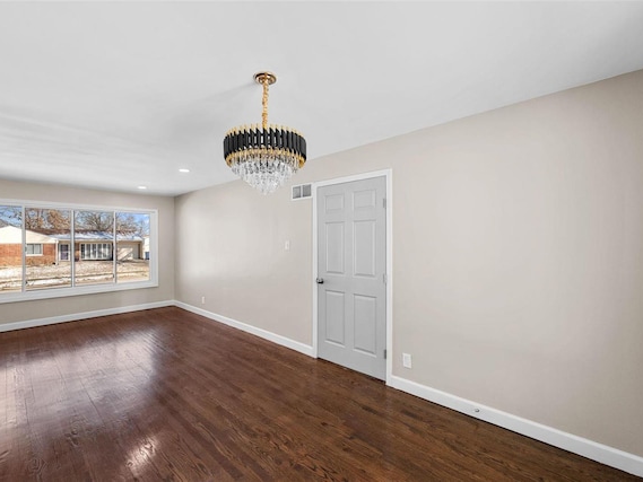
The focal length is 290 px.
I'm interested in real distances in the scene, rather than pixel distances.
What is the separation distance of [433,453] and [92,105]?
356cm

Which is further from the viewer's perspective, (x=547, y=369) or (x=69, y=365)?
(x=69, y=365)

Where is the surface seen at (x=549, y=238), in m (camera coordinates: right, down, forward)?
(1.64, -0.02, 2.14)

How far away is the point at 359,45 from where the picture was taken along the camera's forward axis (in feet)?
5.17

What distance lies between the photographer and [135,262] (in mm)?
6153

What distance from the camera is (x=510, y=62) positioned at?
5.77 ft

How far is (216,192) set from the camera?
5.34 meters

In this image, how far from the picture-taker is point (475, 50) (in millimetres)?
1635

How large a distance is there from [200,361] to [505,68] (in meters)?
4.00

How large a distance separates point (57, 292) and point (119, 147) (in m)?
3.74

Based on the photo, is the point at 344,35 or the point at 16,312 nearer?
the point at 344,35

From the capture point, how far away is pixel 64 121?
245 cm

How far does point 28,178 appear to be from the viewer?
4556 mm

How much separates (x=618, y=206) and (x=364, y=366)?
2.49 meters

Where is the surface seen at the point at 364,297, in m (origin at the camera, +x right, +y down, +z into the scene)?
(0.47, 0.62, 3.21)

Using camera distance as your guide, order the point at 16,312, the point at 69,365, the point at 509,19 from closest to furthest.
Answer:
the point at 509,19 → the point at 69,365 → the point at 16,312

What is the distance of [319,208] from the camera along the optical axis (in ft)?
11.8

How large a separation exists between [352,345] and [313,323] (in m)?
0.59

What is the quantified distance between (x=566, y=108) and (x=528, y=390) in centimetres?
205

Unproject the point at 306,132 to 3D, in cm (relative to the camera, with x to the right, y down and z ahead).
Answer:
(-15, -105, 281)

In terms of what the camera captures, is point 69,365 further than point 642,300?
Yes

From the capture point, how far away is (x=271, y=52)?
1.61 meters

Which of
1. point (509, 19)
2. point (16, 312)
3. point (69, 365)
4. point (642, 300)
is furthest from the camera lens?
point (16, 312)
